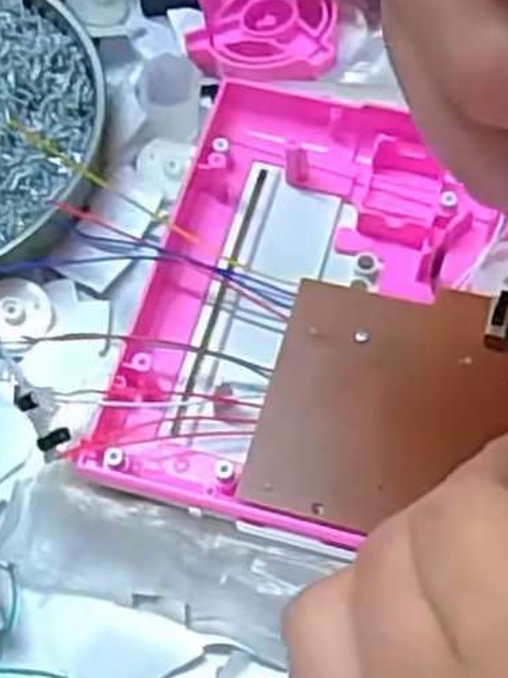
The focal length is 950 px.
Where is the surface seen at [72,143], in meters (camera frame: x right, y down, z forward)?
(-0.062, -0.067, 0.331)

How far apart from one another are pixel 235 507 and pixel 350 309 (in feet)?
0.216

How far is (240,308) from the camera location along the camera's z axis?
27.3 cm

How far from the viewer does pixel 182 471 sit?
0.826 feet

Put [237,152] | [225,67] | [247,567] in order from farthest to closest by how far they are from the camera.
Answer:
1. [225,67]
2. [237,152]
3. [247,567]

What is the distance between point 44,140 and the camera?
33.1 centimetres

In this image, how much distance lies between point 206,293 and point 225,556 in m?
0.077

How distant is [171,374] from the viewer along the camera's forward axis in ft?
0.873

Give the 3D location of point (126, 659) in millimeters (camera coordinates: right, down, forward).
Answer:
(-34, 86, 251)

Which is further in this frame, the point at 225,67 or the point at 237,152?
the point at 225,67

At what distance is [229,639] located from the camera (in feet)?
0.816

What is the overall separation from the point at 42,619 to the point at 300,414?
9.0cm

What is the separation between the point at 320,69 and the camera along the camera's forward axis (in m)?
0.334

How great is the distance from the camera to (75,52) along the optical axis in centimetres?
33.7

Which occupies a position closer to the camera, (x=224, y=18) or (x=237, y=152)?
(x=237, y=152)

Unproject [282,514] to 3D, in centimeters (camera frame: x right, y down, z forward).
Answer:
(0.7, 4.4, 23.5)

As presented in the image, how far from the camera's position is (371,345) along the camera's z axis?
0.849 ft

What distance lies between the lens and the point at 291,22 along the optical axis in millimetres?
344

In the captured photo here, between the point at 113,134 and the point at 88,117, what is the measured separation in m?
0.010

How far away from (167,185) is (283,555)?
5.74 inches

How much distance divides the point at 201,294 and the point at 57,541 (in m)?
0.079

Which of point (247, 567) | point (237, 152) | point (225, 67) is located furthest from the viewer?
point (225, 67)
